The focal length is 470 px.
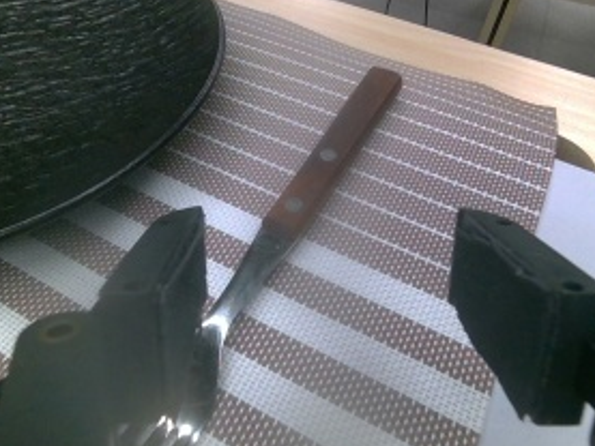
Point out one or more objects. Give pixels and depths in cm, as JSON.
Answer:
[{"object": "wooden-handled fork", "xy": [306, 198], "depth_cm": 16.3}, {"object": "striped mat", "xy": [392, 266], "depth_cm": 15.6}]

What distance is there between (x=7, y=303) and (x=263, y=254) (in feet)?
0.264

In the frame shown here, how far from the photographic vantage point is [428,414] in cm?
12.8

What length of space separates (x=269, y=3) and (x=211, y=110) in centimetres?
13.2

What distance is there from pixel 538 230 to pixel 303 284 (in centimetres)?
8.6

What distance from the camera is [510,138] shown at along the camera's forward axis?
0.643 ft

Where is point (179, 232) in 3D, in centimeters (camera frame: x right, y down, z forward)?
(-2.2, 0.2, 8.8)

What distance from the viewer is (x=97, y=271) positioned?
0.493 ft

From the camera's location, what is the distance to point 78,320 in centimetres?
6.6

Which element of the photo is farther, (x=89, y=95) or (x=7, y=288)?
(x=89, y=95)

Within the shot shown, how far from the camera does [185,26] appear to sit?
20.1cm

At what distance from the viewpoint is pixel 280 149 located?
0.187 metres

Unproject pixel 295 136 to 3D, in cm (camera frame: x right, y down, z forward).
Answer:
(-0.1, -3.6, 19.2)

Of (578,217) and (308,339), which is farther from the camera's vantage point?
(578,217)

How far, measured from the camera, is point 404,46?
0.877 feet

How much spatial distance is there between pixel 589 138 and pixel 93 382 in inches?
9.69

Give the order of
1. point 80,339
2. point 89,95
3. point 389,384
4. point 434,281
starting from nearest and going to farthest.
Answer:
1. point 80,339
2. point 389,384
3. point 434,281
4. point 89,95

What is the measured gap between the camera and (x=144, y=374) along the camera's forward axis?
71mm
